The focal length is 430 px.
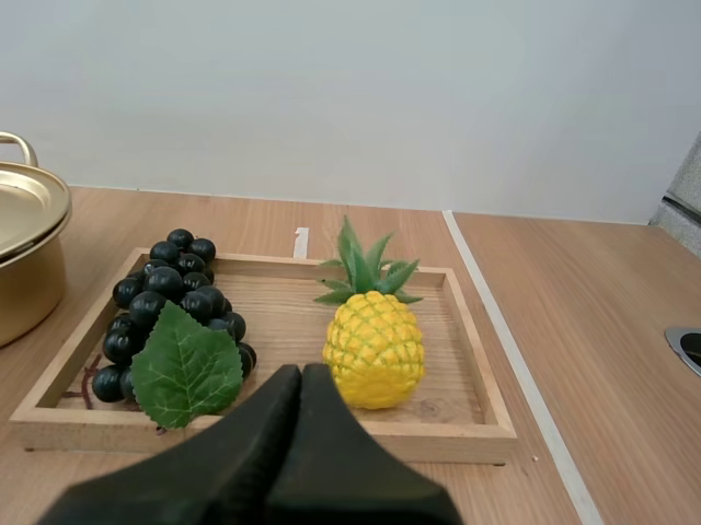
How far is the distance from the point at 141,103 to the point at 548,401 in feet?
1.468

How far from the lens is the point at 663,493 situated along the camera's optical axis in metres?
0.240

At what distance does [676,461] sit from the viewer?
0.846 ft

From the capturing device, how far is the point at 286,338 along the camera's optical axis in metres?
0.299

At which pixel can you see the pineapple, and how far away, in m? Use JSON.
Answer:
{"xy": [374, 346], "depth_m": 0.225}

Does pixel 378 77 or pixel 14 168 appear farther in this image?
pixel 378 77

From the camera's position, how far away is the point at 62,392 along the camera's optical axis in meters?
0.240

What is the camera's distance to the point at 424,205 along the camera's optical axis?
1.645 feet

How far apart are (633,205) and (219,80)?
49.3 centimetres

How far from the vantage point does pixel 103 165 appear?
1.494ft

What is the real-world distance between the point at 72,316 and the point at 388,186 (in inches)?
12.94

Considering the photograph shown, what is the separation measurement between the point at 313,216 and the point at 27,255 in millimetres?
267

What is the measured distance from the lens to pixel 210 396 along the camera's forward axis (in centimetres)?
22.4

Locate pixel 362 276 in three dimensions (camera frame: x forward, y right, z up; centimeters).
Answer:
(28.1, 0.6, -0.6)

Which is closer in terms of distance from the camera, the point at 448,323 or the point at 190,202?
the point at 448,323

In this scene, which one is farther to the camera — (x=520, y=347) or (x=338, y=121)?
(x=338, y=121)

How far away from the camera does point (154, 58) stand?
1.294 ft

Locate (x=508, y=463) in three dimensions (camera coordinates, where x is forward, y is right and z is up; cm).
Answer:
(24.5, 9.1, -11.5)
